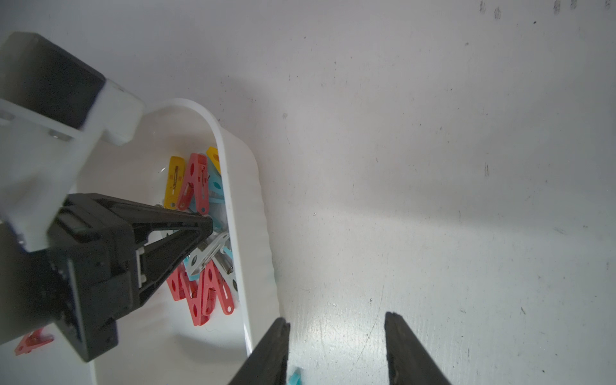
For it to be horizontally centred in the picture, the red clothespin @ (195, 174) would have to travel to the right.
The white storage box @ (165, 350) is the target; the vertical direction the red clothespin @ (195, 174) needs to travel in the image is down.
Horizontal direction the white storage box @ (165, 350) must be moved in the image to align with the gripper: right.
